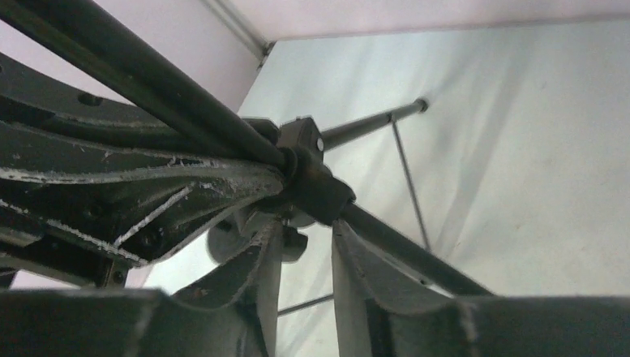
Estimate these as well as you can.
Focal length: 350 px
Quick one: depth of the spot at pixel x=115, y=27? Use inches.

Estimated at 4.0in.

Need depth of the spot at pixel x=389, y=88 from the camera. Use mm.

Approximately 501mm.

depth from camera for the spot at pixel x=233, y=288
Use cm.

About 7.7cm.

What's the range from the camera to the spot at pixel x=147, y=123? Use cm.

13.7cm from the camera.

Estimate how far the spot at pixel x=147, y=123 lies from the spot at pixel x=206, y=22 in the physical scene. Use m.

0.618m

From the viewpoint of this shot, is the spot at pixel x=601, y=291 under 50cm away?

Yep.

